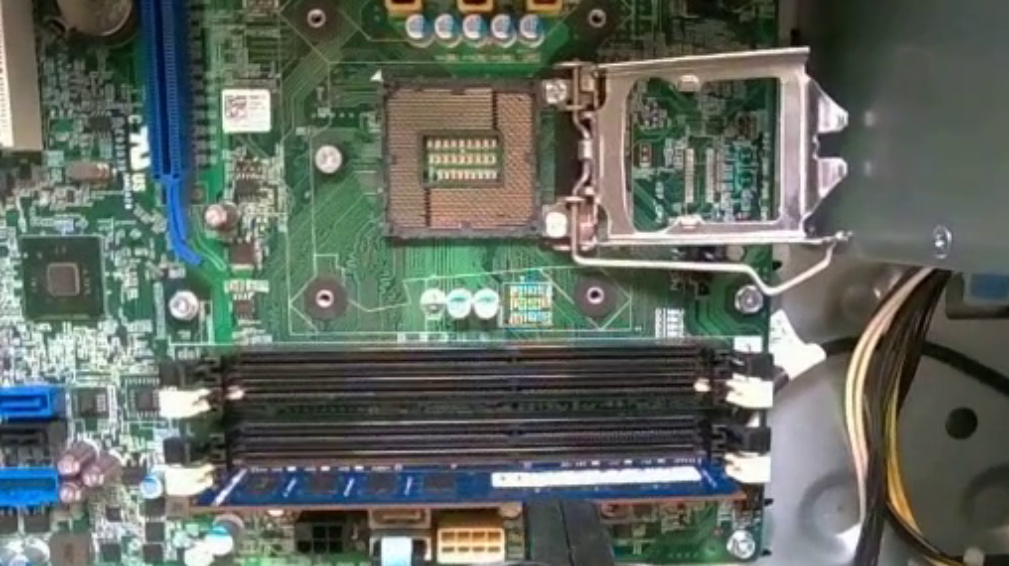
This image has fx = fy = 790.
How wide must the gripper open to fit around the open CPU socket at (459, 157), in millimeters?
around 40 millimeters
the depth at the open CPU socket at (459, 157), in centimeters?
around 21.4 centimeters
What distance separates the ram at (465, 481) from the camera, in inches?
around 8.0 inches
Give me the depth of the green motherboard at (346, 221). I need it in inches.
around 8.5 inches
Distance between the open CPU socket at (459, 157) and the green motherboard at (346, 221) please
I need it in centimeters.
around 3.6 centimeters
